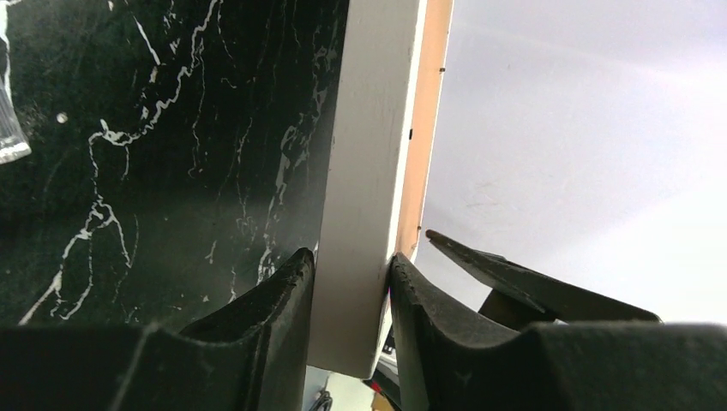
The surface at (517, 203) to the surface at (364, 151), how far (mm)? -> 754 mm
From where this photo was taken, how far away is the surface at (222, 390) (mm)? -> 55 mm
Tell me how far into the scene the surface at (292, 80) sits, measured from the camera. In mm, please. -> 246 mm
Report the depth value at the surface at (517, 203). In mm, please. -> 796 mm
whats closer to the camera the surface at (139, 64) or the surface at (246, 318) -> the surface at (246, 318)
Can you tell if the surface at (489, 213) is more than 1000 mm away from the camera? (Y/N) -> N
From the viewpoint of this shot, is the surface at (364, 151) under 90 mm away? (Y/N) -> N
